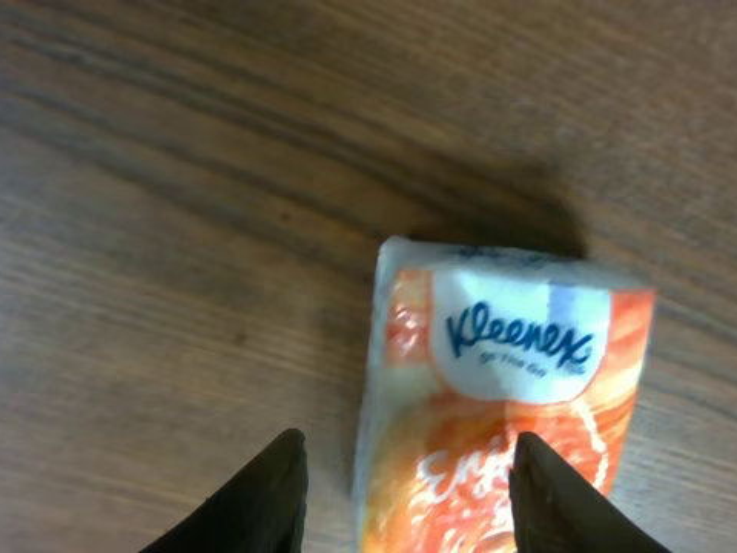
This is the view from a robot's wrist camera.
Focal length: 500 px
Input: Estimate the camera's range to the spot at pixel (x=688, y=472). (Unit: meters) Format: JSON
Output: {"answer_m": 0.134}
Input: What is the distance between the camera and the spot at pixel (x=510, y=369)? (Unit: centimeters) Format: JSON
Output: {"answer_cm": 8.8}
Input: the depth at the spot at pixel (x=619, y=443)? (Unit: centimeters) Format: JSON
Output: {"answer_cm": 9.7}
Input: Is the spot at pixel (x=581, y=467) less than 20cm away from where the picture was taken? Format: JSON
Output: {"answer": true}
